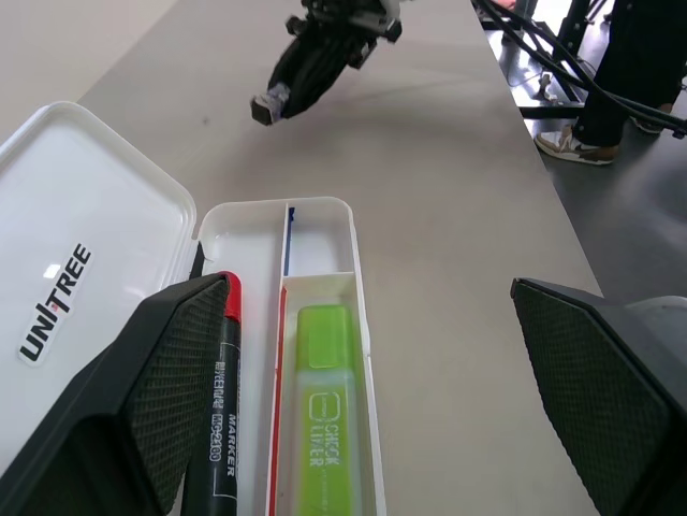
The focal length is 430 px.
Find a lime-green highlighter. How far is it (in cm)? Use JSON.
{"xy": [325, 486], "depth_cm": 14.4}
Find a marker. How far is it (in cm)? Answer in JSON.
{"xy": [213, 467], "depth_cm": 15.0}
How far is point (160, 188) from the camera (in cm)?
20.7
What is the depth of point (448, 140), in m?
0.302
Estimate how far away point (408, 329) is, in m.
0.197
